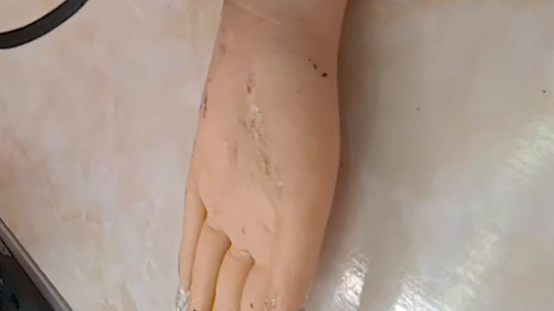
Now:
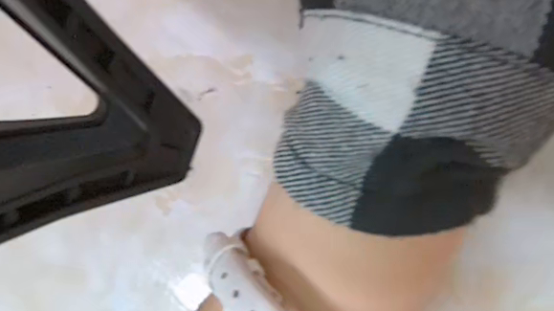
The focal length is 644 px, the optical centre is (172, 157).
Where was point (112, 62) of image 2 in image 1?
moved
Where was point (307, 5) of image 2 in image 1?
moved
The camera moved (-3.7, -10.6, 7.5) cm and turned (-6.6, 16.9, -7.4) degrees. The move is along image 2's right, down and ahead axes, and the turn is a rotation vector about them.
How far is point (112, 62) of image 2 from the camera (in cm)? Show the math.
In image 1: it moved, so can't triangulate
Estimated depth ≈ 13.0 cm
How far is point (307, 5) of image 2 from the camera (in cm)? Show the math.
In image 1: it moved, so can't triangulate
Estimated depth ≈ 13.7 cm
